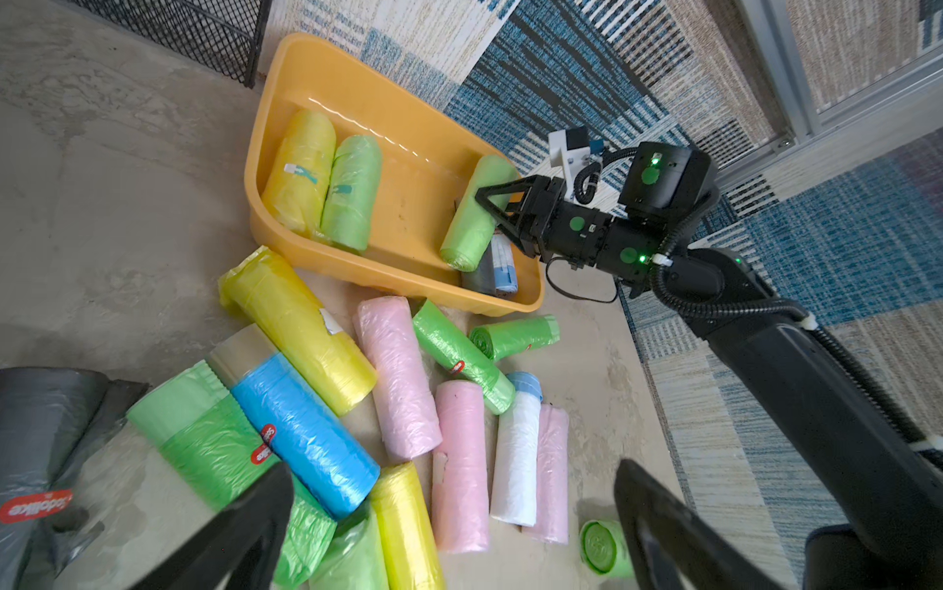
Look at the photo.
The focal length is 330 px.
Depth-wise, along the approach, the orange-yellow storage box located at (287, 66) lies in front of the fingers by 0.323 metres.
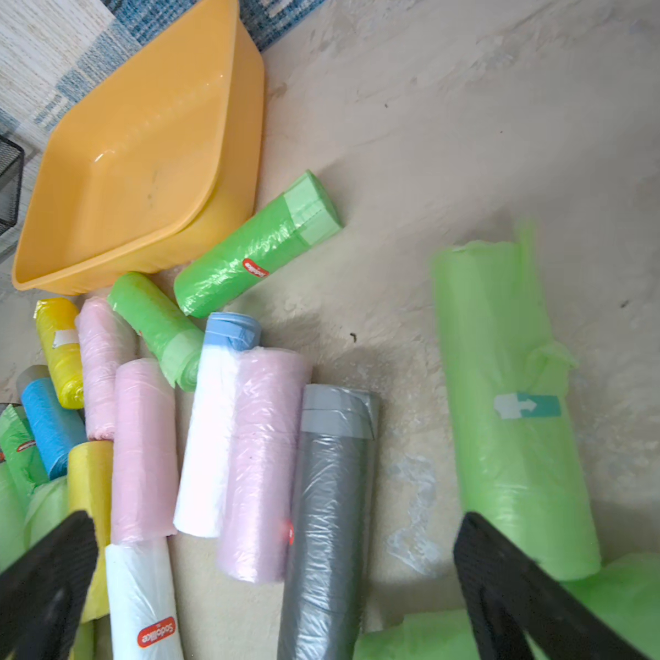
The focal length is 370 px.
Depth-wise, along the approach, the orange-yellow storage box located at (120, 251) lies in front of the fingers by 0.262 metres.
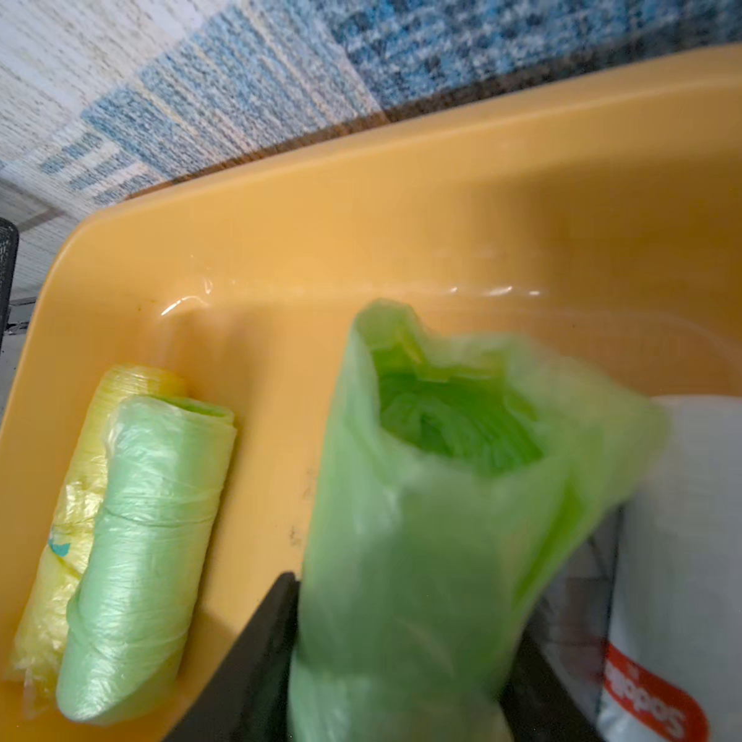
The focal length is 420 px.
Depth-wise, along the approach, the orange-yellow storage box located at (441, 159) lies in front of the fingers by 0.065 metres.
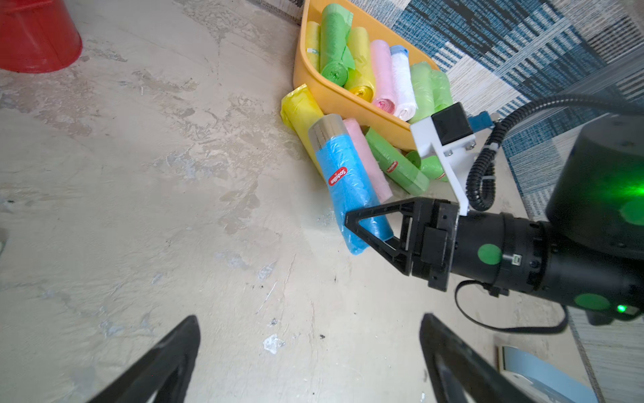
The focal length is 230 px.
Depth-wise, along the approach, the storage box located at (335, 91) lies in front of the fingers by 0.297 metres.
